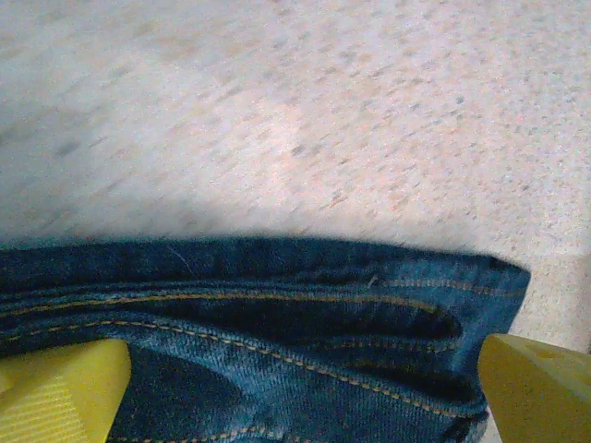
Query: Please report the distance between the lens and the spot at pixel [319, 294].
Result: 0.135 metres.
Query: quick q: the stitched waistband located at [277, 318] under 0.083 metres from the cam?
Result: no
